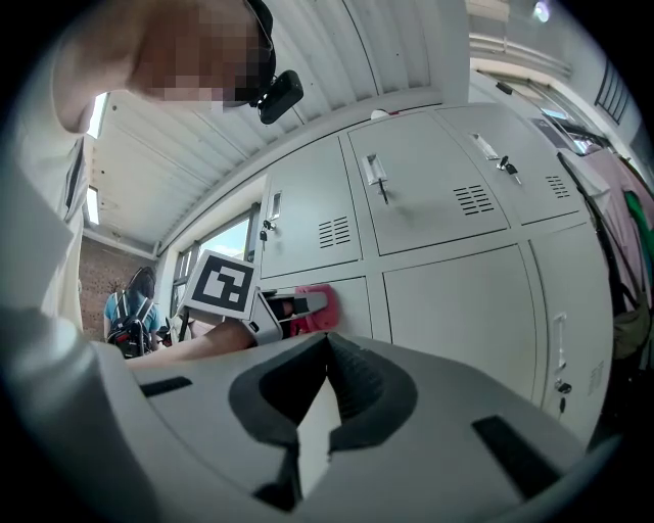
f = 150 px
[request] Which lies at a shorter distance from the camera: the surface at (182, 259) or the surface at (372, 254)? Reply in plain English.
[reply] Looks like the surface at (372, 254).
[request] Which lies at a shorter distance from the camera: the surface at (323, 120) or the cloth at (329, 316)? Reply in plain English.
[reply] Looks like the cloth at (329, 316).
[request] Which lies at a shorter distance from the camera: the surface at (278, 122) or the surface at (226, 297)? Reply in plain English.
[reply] Looks like the surface at (226, 297).
